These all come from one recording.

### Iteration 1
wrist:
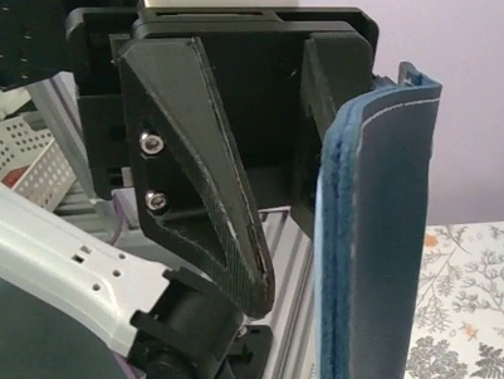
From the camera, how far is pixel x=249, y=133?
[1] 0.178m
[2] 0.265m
[1]
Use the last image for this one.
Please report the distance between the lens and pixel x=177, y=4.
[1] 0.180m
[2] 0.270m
[1]

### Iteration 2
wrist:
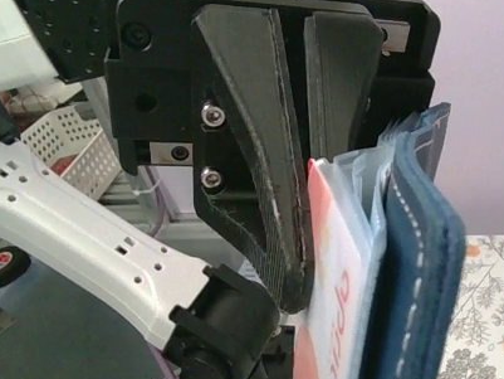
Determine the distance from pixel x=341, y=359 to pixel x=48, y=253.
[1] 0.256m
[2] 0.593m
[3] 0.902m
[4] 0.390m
[4]
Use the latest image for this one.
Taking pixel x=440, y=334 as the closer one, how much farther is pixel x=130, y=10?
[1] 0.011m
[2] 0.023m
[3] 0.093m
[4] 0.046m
[3]
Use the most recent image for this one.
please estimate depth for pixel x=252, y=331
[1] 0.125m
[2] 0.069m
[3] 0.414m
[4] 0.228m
[3]
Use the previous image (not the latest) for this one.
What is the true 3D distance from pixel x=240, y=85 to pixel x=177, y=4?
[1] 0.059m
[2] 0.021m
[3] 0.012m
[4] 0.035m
[4]
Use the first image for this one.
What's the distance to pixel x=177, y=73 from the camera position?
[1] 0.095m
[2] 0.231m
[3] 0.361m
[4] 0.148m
[4]
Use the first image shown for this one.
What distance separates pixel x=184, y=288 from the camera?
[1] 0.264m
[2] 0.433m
[2]
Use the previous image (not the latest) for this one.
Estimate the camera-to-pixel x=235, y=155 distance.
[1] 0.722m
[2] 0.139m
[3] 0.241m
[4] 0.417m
[2]
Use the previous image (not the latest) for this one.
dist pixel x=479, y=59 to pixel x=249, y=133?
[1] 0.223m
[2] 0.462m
[2]
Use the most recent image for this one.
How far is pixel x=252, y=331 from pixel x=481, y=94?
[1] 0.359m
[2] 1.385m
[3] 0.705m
[1]
